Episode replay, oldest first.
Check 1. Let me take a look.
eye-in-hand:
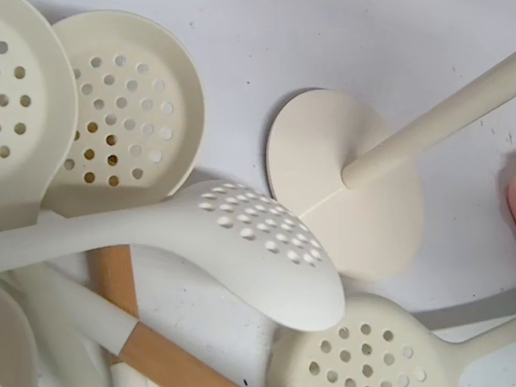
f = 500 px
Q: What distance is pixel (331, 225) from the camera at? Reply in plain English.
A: Relative to the camera, pixel (331, 225) sits at a depth of 355 millimetres.
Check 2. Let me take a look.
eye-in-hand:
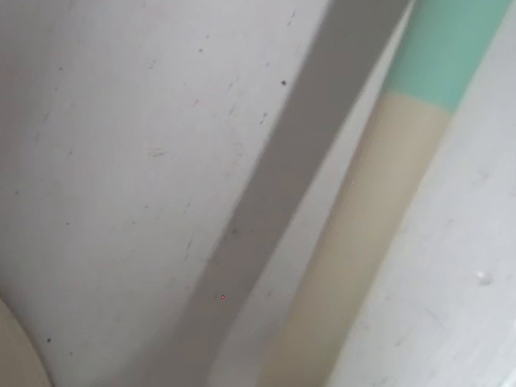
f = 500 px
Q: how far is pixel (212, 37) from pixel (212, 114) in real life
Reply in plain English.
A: The Euclidean distance from pixel (212, 114) to pixel (212, 37) measures 18 millimetres.
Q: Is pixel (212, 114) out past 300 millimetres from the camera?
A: No.
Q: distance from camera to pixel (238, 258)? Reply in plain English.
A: The camera's distance to pixel (238, 258) comes out to 132 millimetres.
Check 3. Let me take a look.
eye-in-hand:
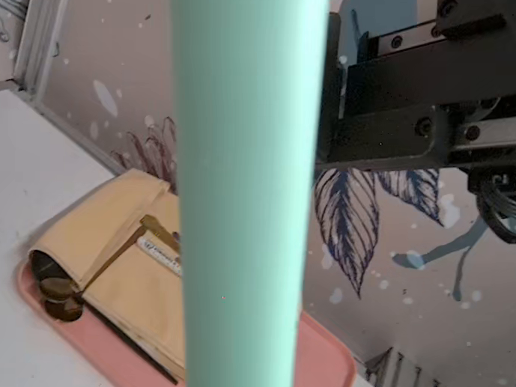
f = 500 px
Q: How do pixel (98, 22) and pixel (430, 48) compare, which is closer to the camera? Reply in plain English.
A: Between pixel (98, 22) and pixel (430, 48), the one closer to the camera is pixel (430, 48).
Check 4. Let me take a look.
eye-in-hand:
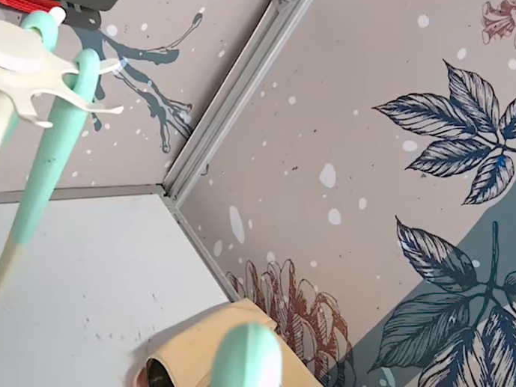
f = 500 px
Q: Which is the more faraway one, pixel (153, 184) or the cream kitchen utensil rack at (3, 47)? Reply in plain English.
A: Between pixel (153, 184) and the cream kitchen utensil rack at (3, 47), the one lying at greater depth is pixel (153, 184).
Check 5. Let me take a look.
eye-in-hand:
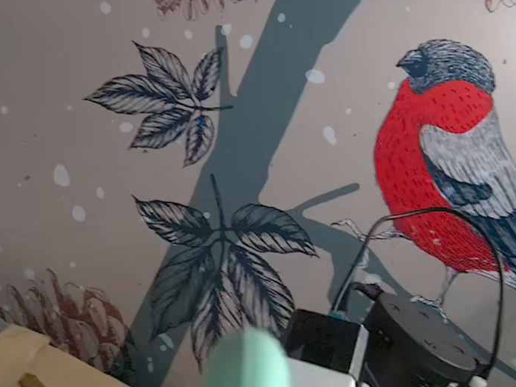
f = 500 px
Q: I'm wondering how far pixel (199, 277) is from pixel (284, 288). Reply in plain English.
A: The Euclidean distance from pixel (284, 288) to pixel (199, 277) measures 129 millimetres.
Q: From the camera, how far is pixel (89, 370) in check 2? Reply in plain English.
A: Pixel (89, 370) in check 2 appears at a camera distance of 139 millimetres.
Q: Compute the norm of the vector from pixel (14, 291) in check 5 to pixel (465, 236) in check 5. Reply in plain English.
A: Pixel (14, 291) in check 5 and pixel (465, 236) in check 5 sit about 709 millimetres from each other.
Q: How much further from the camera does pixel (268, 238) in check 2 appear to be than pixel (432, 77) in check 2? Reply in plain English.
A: Taking pixel (432, 77) in check 2 as the reference, pixel (268, 238) in check 2 is farther away by 35 millimetres.
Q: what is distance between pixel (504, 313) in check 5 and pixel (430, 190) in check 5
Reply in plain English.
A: Going straight from pixel (504, 313) in check 5 to pixel (430, 190) in check 5 covers 182 millimetres.
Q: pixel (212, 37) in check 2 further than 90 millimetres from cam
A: Yes.
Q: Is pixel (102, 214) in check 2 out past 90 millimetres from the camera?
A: Yes.
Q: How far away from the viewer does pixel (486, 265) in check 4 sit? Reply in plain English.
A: Seen from the camera, pixel (486, 265) in check 4 lies at a depth of 682 millimetres.
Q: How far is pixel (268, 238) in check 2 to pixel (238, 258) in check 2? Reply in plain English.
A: A string stretched from pixel (268, 238) in check 2 to pixel (238, 258) in check 2 would measure 9 millimetres.
